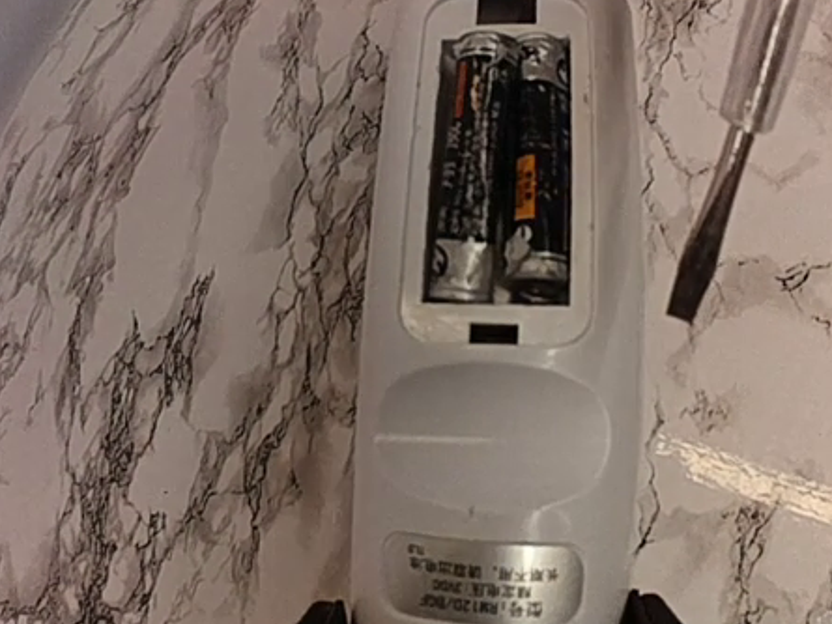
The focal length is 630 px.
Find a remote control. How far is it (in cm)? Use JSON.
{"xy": [496, 458], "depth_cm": 8.4}
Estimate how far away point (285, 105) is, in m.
0.313
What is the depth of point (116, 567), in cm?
26.8
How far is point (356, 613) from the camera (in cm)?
8.5
